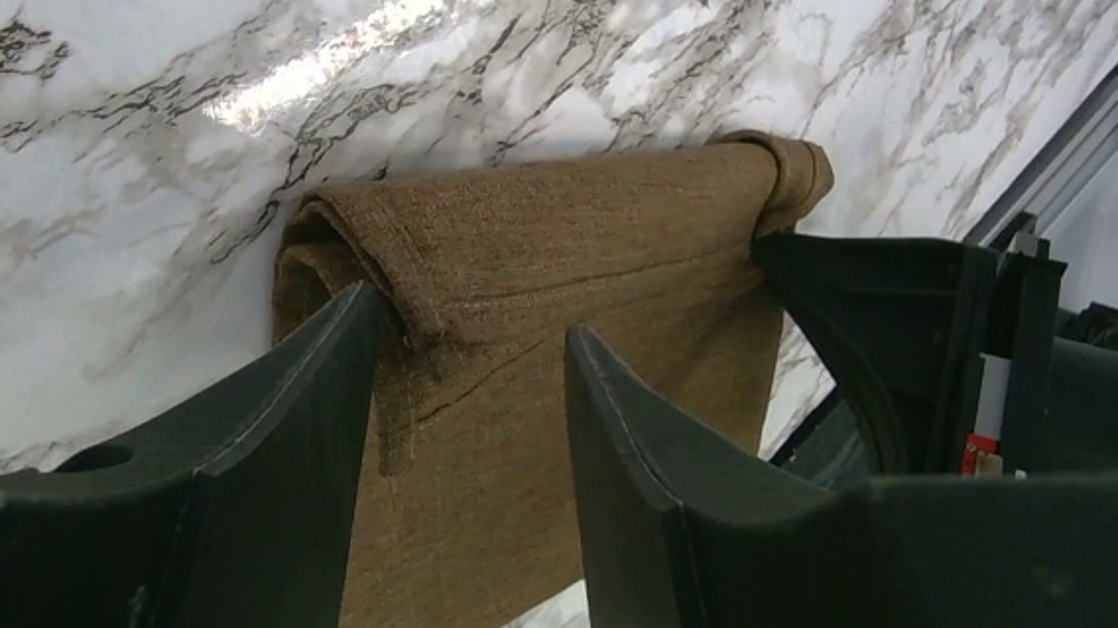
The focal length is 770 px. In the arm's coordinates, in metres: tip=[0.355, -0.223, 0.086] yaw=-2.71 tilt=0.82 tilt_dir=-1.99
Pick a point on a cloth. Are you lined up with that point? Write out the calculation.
Cloth: pixel (628, 245)
Spot straight below the gripper: (351, 270)
Gap right in the picture: about 0.101 m
Gap up in the picture: about -0.019 m, ignoring height (the point only appears above the landing spot because of the viewpoint)
Picture right, in the arm's axes = (cos(yaw), sin(yaw)) = (cos(-2.71), sin(-2.71)) = (-0.908, -0.418)
Picture up, in the arm's axes = (-sin(yaw), cos(yaw)) = (0.418, -0.908)
Move = gap right * picture right + gap up * picture up = 0.101 * (-0.908, -0.418) + (-0.019) * (0.418, -0.908) = (-0.100, -0.025) m
New position = tip + move = (0.355, -0.223) + (-0.100, -0.025) = (0.255, -0.248) m
Distance to move = sqrt((-0.100)^2 + (-0.025)^2) = 0.103 m
Lined up (within 0.02 m)? 0.103 >= 0.02, so no
